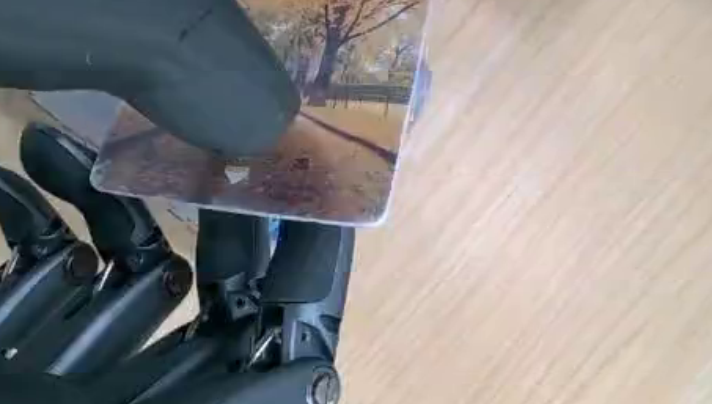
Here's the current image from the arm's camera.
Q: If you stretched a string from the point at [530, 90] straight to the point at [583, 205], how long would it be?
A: Roughly 4.7 centimetres
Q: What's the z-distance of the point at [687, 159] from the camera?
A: Roughly 27.7 centimetres
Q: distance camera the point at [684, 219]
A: Roughly 27.8 centimetres
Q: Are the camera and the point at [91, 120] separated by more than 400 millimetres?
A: No
